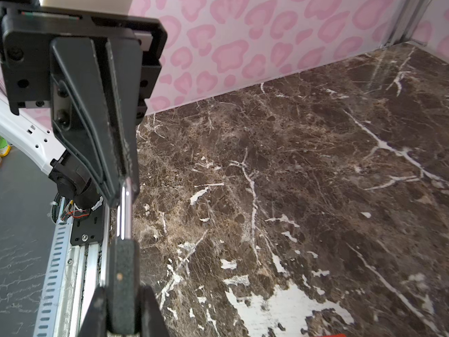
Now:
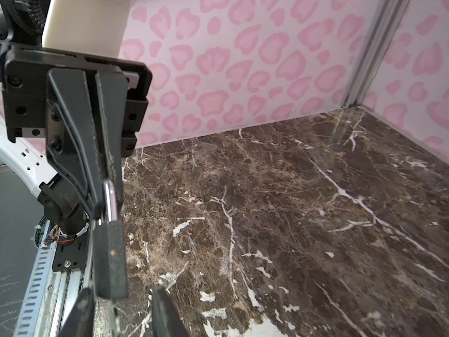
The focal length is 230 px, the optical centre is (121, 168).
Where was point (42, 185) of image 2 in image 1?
[53, 162]
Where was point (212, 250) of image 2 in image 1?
[232, 216]
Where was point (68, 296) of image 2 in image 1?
[88, 268]
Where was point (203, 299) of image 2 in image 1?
[224, 266]
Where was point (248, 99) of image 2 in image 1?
[271, 47]
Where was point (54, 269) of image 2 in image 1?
[73, 243]
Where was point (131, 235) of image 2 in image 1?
[147, 206]
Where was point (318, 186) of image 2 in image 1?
[354, 140]
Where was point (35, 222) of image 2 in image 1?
[50, 199]
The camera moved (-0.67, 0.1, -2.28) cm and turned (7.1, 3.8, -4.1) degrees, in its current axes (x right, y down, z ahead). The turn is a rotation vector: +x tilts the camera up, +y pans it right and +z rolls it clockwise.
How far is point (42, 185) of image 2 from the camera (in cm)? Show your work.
In image 1: (53, 162)
Lens distortion: small
Without the rotation = (53, 162) rotated by (-7.1, -3.8, 4.1) degrees = (35, 185)
Shift in x = 35 - 42 = -7 px, too small to triangulate
Depth: about 42.0 cm
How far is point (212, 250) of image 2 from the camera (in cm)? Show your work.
In image 1: (232, 216)
Lens distortion: small, but non-square pixels can throw off triangulation
Depth: about 42.7 cm
